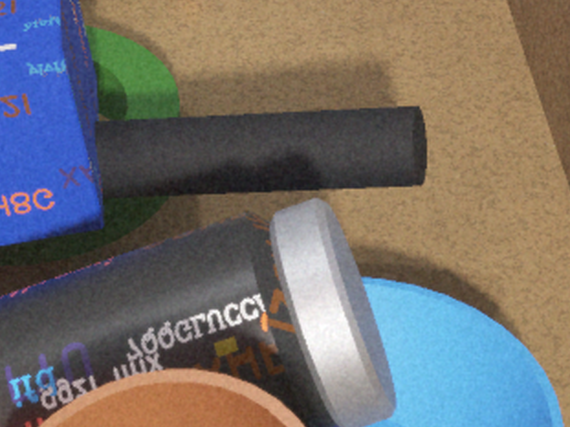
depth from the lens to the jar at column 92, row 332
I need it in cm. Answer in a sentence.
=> The picture puts the jar at column 92, row 332 at a depth of 47.7 centimetres.
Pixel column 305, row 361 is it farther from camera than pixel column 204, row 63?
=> no
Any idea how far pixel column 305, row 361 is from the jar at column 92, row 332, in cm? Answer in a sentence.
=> A string stretched from pixel column 305, row 361 to the jar at column 92, row 332 would measure 5.3 centimetres.
